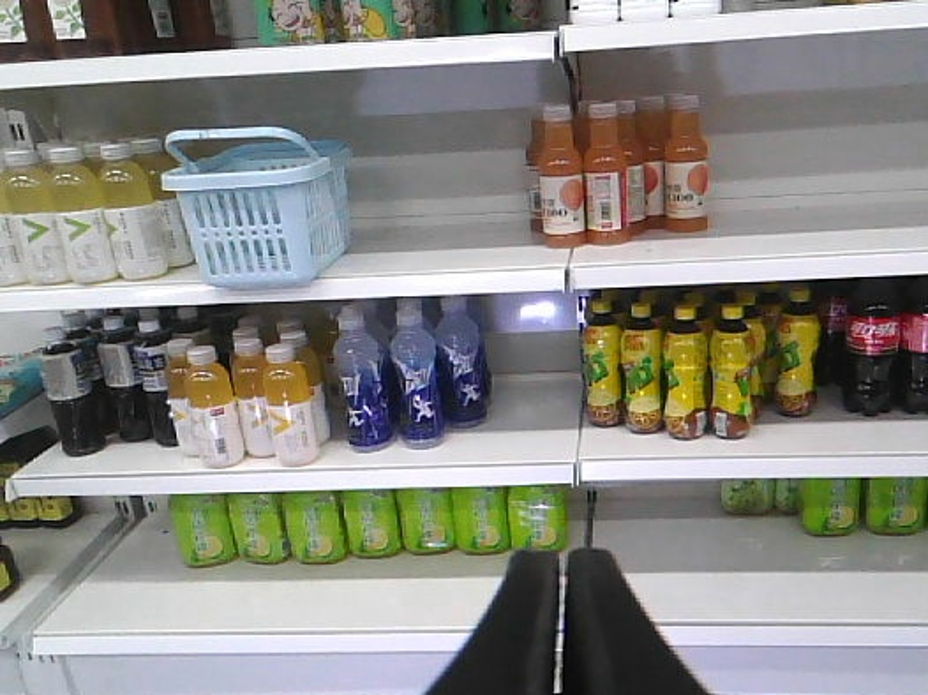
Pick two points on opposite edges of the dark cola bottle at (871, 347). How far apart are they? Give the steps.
Real size ≈ 6.6 cm
Opposite edges: (845, 346), (896, 348)
Size in pixels = √((896 − 845)² + (348 − 346)²) = 51 px
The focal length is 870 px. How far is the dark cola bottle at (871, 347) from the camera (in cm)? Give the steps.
Distance from the camera = focal length × real size / size in pixels = 870 × 6.6 / 51 = 112.6 cm
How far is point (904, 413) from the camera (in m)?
1.22
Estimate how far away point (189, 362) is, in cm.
129.9
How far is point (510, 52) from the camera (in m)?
1.07
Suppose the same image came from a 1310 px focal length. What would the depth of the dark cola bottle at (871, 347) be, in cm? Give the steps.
Distance from the camera = focal length × real size / size in pixels = 1310 × 6.6 / 51 = 169.5 cm
